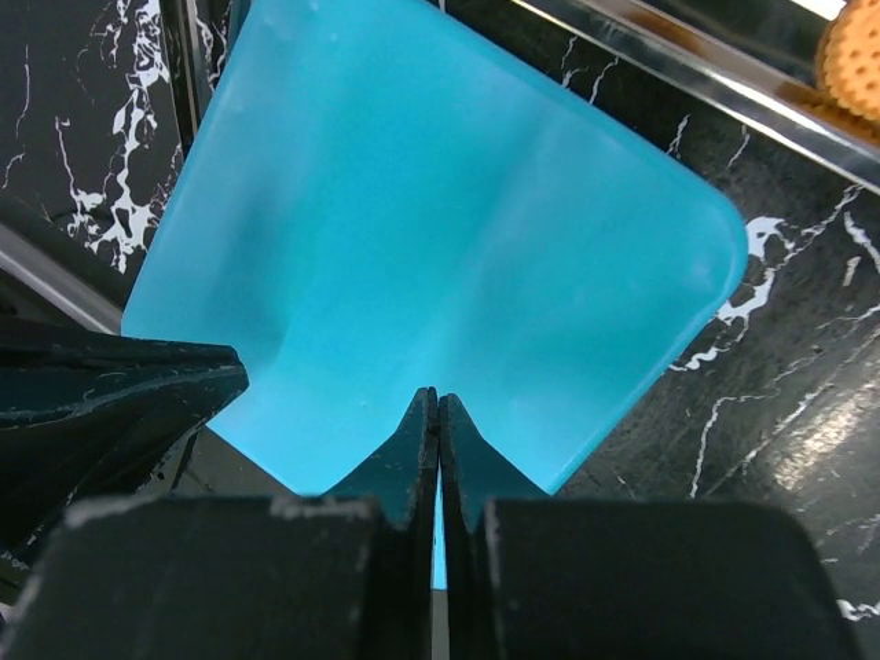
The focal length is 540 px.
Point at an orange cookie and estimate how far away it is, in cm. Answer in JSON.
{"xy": [853, 57], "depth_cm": 17.4}
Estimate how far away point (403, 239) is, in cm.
18.5
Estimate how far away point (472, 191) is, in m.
0.173
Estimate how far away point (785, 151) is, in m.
0.197
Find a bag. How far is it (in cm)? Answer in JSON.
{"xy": [454, 234], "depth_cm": 17.9}
